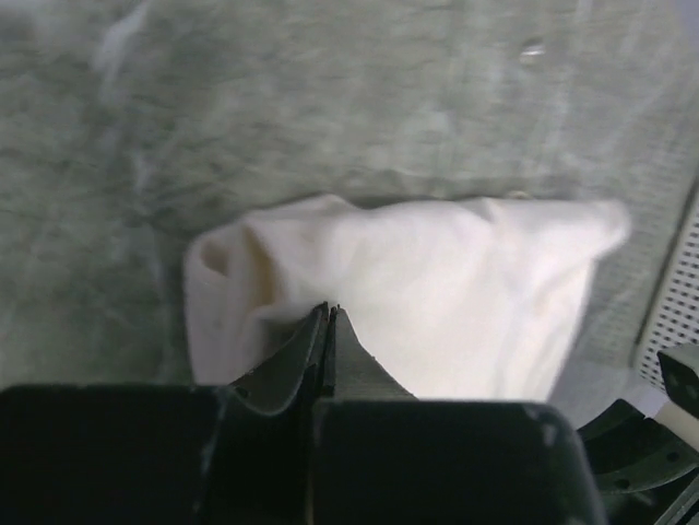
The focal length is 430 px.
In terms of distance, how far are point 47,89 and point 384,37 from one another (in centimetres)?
10.9

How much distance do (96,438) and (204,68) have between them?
0.114 m

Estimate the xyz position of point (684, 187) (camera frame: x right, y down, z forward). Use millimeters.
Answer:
(365, -84, 459)

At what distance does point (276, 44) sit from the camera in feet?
0.429

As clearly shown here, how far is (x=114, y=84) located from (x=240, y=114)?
35mm

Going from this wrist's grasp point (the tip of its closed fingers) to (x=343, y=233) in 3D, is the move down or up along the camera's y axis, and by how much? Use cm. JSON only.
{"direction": "up", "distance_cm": 2.9}

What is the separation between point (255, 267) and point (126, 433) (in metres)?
0.103

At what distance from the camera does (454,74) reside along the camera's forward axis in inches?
7.24

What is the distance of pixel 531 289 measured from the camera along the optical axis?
0.231 m

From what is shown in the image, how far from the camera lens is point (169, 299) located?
134mm

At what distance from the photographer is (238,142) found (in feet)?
0.436

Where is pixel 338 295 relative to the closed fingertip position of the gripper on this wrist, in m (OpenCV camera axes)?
(0.002, -0.007, 0.005)

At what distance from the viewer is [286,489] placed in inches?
2.45

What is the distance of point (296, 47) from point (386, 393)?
111mm

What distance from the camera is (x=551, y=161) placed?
0.259m

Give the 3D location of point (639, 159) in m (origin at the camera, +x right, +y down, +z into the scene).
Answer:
(0.242, -0.088, 0.350)

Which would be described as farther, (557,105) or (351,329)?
(557,105)

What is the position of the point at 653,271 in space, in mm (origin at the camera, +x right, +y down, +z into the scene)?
(351, 7, 486)

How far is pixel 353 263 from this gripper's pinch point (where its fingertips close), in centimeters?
2.1

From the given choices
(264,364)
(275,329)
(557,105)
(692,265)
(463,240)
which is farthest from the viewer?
(692,265)

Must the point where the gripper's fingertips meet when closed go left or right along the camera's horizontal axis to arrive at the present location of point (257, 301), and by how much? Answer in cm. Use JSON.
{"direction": "left", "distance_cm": 2.3}

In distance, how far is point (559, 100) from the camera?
0.244 m

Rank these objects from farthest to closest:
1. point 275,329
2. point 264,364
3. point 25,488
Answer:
point 275,329 → point 264,364 → point 25,488

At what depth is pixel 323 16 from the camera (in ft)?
0.452

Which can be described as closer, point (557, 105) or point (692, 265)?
point (557, 105)

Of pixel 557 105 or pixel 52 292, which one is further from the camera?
pixel 557 105

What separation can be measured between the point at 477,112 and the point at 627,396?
580 mm
